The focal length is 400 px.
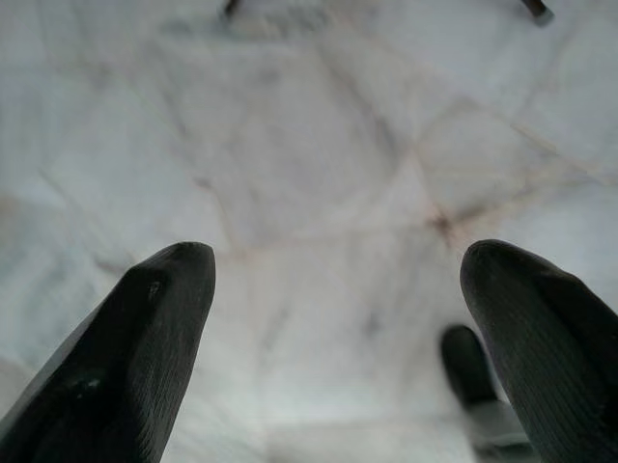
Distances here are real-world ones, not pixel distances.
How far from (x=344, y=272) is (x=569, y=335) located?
2.141 feet

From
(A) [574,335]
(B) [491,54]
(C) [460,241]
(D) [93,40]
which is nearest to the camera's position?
(A) [574,335]

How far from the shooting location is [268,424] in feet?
2.260

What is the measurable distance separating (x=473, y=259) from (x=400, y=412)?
640 mm

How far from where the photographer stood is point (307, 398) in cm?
68.5

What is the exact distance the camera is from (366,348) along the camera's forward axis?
26.87 inches

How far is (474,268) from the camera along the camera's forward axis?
9.6 cm

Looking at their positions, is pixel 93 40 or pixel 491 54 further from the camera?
pixel 93 40

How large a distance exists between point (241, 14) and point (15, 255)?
0.733 m

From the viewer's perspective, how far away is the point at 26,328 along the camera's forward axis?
32.97 inches

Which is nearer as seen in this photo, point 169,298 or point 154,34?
point 169,298

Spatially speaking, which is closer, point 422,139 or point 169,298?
point 169,298

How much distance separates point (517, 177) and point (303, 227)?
39.2cm

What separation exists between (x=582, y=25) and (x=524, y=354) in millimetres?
985

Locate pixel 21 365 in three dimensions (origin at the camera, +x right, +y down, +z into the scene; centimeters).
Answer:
(-61.0, 28.1, 82.6)

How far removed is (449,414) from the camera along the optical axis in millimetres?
641

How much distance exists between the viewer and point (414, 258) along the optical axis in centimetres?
69.5

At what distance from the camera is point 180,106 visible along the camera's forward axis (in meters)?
0.864

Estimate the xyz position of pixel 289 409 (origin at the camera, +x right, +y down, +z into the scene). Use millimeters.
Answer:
(-41, 311, 687)

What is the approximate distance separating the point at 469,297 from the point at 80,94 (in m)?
1.044

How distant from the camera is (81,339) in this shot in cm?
6.1

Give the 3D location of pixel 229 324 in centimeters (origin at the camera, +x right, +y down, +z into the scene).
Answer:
(-15.4, 17.3, 73.4)

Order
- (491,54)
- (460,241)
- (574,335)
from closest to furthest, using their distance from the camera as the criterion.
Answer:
(574,335)
(460,241)
(491,54)
